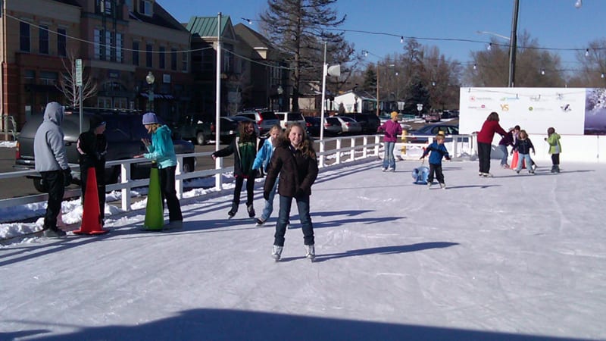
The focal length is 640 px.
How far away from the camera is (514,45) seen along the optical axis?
30.1 metres

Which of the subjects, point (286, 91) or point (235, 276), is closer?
point (235, 276)

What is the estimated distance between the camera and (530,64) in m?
66.1

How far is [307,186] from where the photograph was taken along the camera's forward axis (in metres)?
7.33

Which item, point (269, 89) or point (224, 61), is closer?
point (224, 61)

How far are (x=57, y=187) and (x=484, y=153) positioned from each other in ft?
40.8

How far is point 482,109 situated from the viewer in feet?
96.1

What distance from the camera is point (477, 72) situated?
7069cm

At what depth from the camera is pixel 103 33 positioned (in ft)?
142

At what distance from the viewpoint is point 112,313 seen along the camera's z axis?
5.64 metres

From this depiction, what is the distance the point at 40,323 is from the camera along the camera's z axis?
534cm

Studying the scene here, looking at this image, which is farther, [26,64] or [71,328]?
[26,64]

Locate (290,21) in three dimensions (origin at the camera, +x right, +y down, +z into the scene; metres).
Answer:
(-1.06, -12.60, 54.59)

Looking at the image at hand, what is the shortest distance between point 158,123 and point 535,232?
19.8 ft

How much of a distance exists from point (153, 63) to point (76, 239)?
42.1 meters

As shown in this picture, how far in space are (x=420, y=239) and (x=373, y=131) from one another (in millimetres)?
45513

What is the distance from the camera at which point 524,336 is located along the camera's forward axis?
17.2 ft

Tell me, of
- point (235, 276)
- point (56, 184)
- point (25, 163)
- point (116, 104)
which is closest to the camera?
point (235, 276)

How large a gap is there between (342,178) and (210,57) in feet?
130

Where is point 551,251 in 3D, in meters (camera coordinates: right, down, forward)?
(3.33, 1.09, 8.62)

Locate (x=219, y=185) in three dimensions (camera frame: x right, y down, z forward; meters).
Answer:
(-1.82, 0.32, 14.02)

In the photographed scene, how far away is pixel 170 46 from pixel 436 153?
130 feet

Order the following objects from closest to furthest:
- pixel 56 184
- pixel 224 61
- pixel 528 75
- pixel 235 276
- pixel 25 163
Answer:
pixel 235 276 < pixel 56 184 < pixel 25 163 < pixel 224 61 < pixel 528 75
